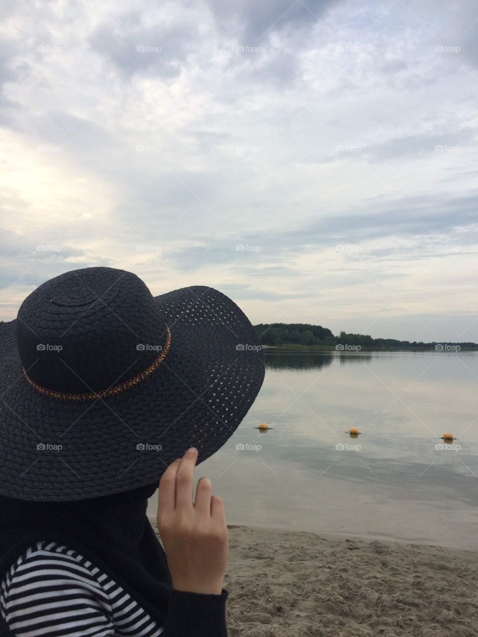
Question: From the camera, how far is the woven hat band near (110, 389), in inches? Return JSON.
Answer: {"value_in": 35.7}

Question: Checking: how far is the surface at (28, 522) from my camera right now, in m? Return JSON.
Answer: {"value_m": 0.825}

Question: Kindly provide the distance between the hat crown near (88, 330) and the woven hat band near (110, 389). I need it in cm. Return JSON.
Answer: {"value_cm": 7.9}

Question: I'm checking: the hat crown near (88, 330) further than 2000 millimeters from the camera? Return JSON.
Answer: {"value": false}

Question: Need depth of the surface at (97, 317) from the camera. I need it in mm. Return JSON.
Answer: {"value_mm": 910}

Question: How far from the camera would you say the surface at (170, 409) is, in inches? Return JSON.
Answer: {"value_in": 36.4}

